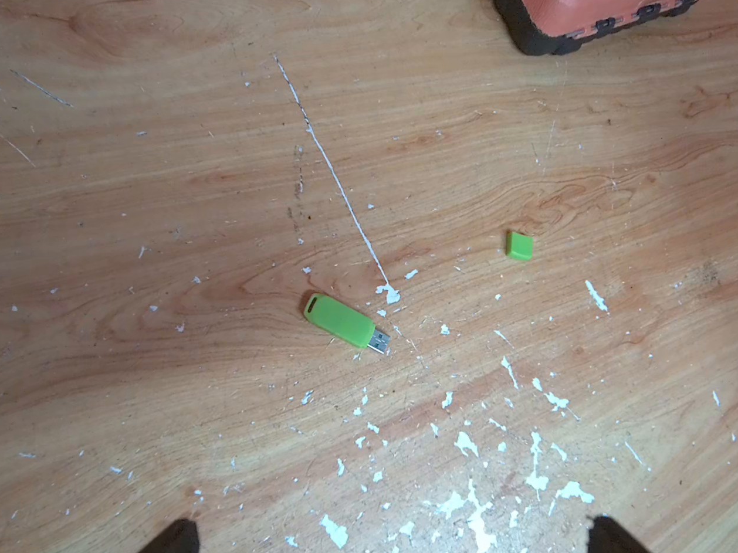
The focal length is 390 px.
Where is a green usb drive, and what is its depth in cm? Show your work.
Position in the image: (325, 313)
Opposite edges: (307, 302), (388, 346)
Apparent span = √((388 − 307)² + (346 − 302)²) = 92 px
Real span ≈ 5.7 cm
Distance from the camera = focal length × real span / apparent span = 390 × 5.7 / 92 = 24.2 cm
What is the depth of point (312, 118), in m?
0.272
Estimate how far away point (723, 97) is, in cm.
42.1
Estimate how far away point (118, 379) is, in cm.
20.9
